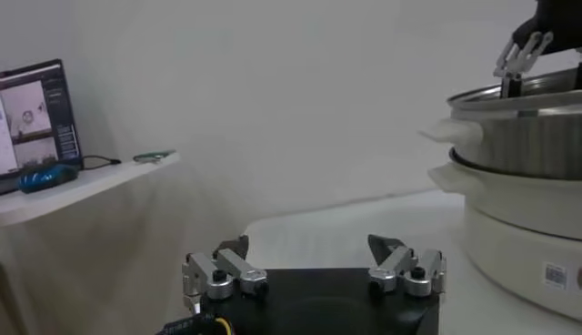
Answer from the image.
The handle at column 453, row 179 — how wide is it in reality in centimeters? 3.1cm
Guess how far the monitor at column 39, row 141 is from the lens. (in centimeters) 68.5cm
